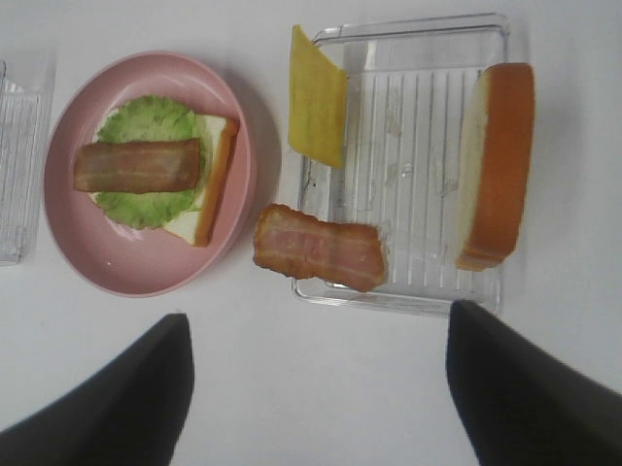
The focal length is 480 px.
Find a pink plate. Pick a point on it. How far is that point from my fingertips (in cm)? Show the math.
Where the fingertips would meet: at (312, 341), depth ≈ 12.0 cm
Pink plate: at (126, 261), depth ≈ 41.8 cm
Forward = object depth - fingertip depth = 41.8 - 12.0 = 29.8 cm
Right of the fingertips ≈ -15.8 cm
Down from the fingertips ≈ 0.8 cm
Total distance = √(forward² + right² + down²) = √(29.8² + (-15.8)² + 0.8²) = 33.7 cm
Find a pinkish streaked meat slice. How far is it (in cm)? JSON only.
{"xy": [296, 245], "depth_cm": 31.0}
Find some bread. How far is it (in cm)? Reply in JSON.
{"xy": [498, 125], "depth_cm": 21.4}
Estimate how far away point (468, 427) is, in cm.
10.9
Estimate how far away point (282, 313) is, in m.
0.377
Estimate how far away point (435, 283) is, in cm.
34.4
